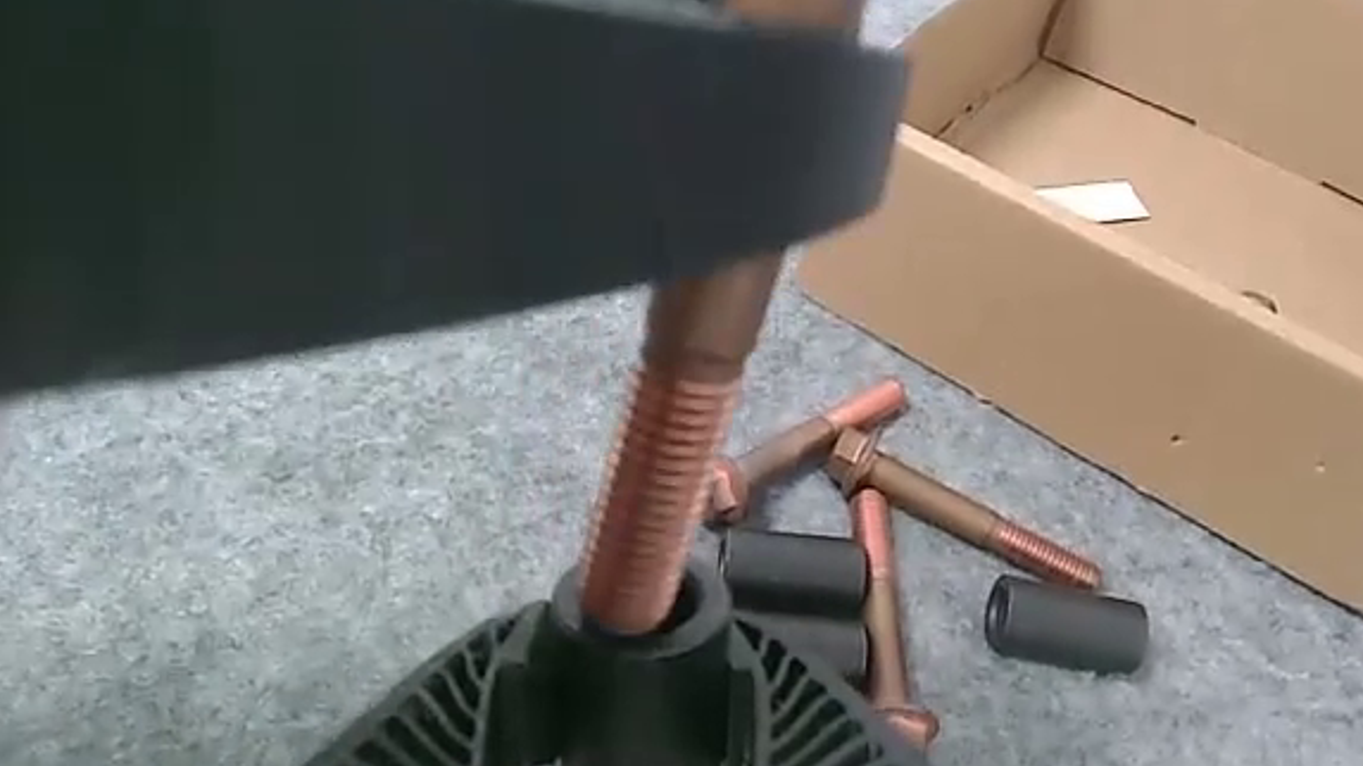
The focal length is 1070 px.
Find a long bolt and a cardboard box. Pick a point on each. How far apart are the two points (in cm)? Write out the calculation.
Long bolt: pixel (857, 465), depth ≈ 28.4 cm
Cardboard box: pixel (1228, 350), depth ≈ 25.9 cm
Offset in the image plane ≈ 9.0 cm
Depth offset = 28.4 − 25.9 = 2.5 cm
Total distance = √(offset in the image plane² + depth offset²) = √(9.0² + 2.5²) = 9.3 cm
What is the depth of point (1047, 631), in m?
0.261
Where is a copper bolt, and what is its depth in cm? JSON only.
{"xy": [883, 648], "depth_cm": 25.6}
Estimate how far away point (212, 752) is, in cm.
23.5
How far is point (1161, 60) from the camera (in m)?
0.407
